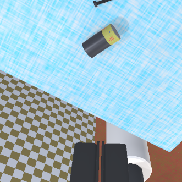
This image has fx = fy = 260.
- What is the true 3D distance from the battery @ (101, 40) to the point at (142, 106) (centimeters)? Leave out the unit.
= 15.2
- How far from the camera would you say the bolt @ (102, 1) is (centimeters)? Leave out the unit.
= 34.2
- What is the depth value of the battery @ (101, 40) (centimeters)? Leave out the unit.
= 35.3
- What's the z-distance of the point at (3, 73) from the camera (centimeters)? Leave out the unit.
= 94.5
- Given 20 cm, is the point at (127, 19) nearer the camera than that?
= nope
